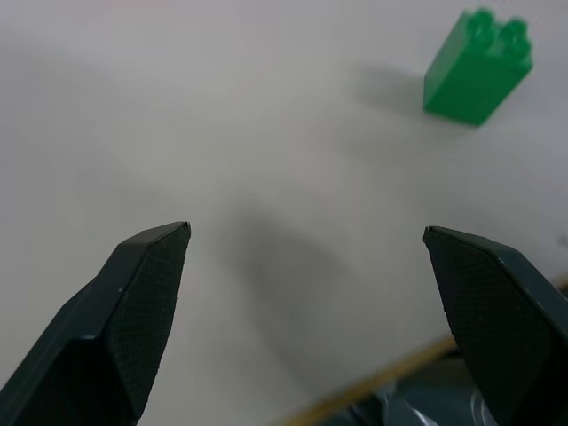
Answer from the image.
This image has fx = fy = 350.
Comparing how far the point at x=274, y=275 and the point at x=123, y=404 are from the camera, the nearer is the point at x=123, y=404.
The distance from the camera to the point at x=433, y=264 is 3.8 inches.
Between the point at x=504, y=98 and the point at x=119, y=386, the object deeper in the scene is the point at x=504, y=98.
When the point at x=435, y=95 and the point at x=273, y=265 are compared by camera distance, the farther is the point at x=435, y=95.
The real-world distance between the point at x=273, y=265 and the point at x=504, y=98 is approximately 5.2 inches.
